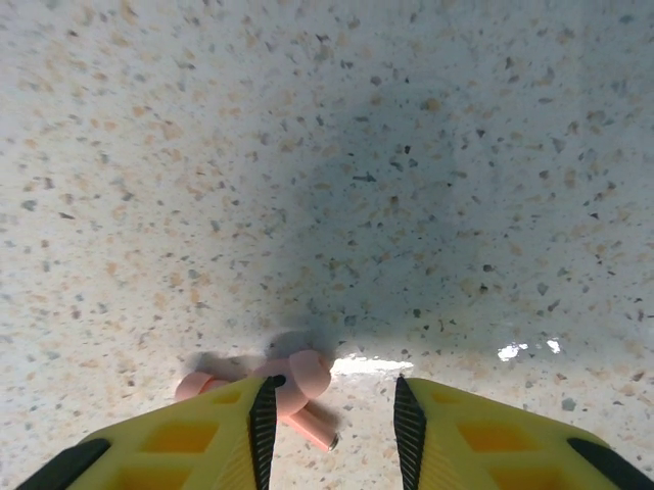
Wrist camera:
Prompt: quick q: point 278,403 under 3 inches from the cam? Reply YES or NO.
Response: NO

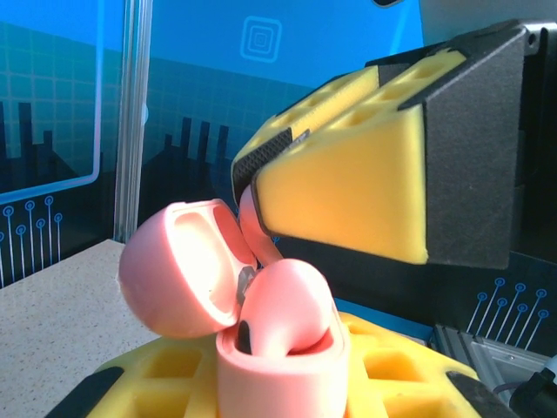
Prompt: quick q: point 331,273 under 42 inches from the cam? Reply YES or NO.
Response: YES

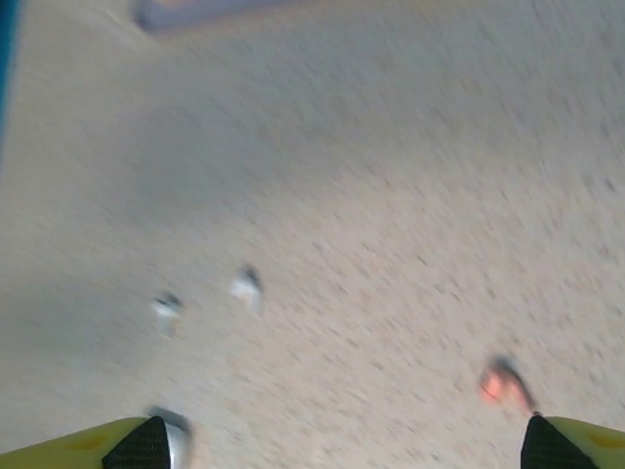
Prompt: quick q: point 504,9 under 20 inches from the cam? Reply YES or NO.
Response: YES

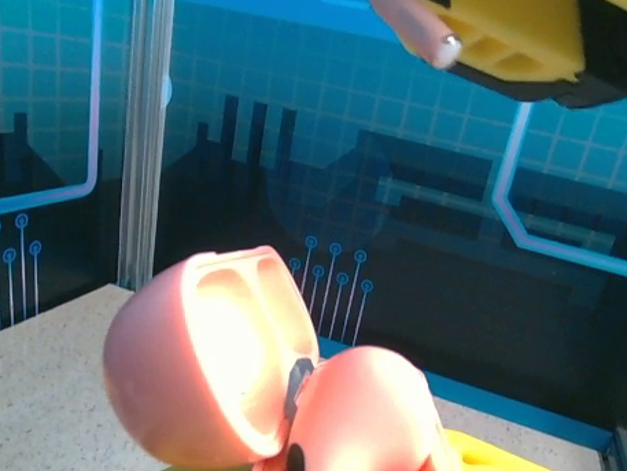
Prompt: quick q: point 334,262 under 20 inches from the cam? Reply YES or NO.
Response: NO

